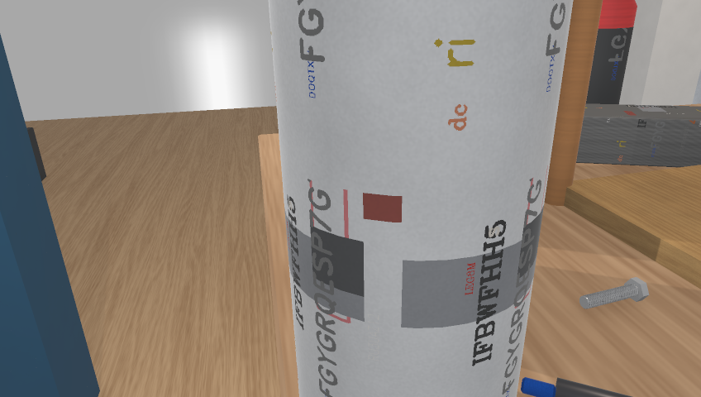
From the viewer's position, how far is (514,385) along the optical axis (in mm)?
134

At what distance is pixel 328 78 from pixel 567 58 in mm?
246

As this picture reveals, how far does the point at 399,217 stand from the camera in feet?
0.326

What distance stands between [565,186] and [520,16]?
0.258 metres

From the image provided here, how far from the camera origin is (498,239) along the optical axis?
0.105 metres

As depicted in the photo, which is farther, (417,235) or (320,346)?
(320,346)

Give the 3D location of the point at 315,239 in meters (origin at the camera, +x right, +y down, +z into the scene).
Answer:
(-0.008, 0.009, 0.112)

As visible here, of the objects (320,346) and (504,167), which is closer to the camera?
(504,167)

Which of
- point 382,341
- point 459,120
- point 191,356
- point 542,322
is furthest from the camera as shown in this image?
point 191,356

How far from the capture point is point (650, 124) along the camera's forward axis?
14.94 inches

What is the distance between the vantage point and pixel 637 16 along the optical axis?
1954mm

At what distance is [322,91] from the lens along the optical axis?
0.096 meters

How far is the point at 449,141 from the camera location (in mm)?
93

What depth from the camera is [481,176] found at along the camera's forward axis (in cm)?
9.7

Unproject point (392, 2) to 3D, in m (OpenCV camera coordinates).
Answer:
(0.007, -0.033, 0.084)

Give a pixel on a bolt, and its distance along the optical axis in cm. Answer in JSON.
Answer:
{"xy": [617, 294], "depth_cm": 22.0}

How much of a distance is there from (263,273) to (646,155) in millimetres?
1645

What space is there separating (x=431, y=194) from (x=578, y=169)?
0.335 meters
